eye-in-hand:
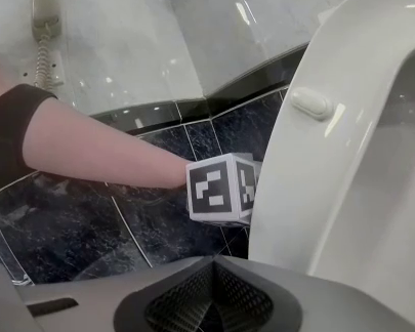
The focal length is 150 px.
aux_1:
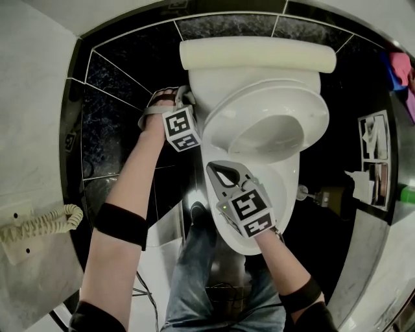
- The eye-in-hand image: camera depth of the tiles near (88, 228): 9.8 inches
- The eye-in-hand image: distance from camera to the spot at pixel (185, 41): 16.8 inches
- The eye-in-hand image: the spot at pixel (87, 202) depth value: 10.0 inches
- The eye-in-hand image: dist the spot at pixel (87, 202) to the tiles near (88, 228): 2.1 inches
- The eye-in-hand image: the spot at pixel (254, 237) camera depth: 5.8 inches
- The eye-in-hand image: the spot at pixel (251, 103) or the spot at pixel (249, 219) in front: the spot at pixel (249, 219)
